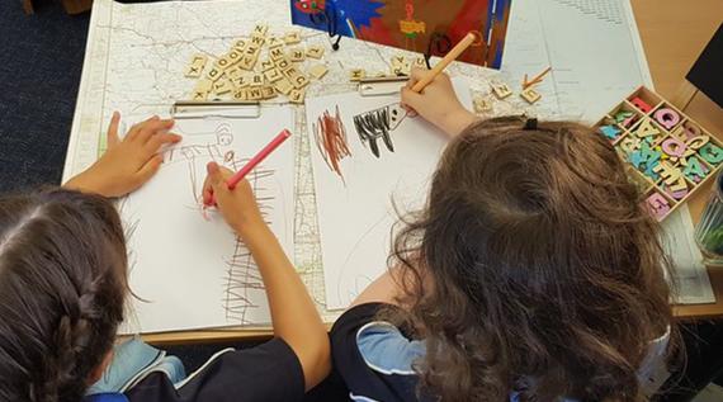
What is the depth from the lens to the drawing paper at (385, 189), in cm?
100.1
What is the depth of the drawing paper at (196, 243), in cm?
96.0
